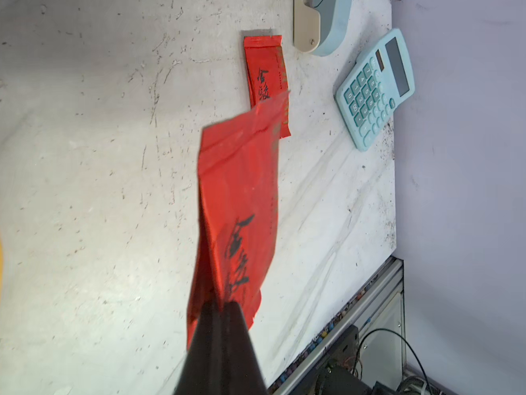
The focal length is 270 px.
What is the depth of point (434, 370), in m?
0.608
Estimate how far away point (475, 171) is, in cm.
45.9
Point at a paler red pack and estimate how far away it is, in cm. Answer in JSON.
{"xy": [227, 250], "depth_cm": 8.7}
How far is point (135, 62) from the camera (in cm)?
21.7
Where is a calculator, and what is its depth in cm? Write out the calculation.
Pixel: (378, 86)
Opposite edges: (346, 123), (406, 48)
Apparent size = √((406 − 346)² + (123 − 48)²) = 96 px
Physical size ≈ 15.5 cm
Distance from the camera = focal length × physical size / apparent size = 270 × 15.5 / 96 = 43.6 cm
